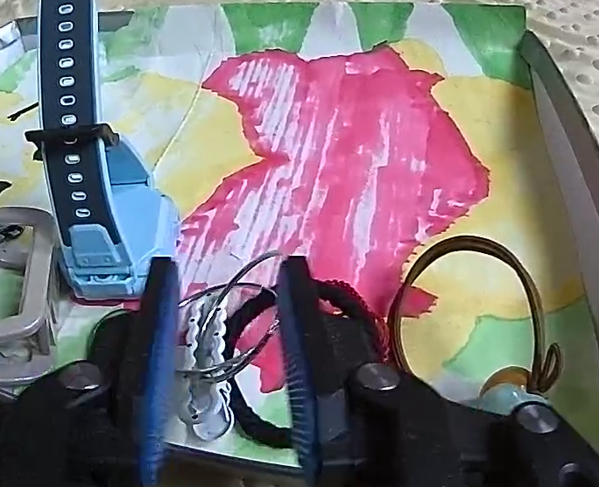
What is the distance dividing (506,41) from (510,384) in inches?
8.14

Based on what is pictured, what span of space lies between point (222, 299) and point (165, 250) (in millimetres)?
27

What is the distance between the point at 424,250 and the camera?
0.20m

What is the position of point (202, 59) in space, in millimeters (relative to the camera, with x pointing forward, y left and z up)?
(296, 55, 106)

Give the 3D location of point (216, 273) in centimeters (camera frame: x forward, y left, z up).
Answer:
(19.1, 2.9, -1.1)

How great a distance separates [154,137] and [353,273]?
0.13m

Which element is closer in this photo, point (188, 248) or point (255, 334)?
point (255, 334)

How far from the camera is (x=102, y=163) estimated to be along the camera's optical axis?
0.14m

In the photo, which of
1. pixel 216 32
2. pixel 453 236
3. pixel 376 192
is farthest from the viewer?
pixel 216 32

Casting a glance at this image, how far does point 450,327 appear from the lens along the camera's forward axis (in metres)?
0.17

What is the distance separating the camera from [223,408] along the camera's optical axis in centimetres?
15.1

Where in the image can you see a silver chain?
[207, 363]

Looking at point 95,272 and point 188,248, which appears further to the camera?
point 188,248

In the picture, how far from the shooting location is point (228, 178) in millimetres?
233

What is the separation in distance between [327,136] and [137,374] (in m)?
0.19

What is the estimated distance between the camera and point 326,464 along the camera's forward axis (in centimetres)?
7.4

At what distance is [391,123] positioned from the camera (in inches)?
10.04

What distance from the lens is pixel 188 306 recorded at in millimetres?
182
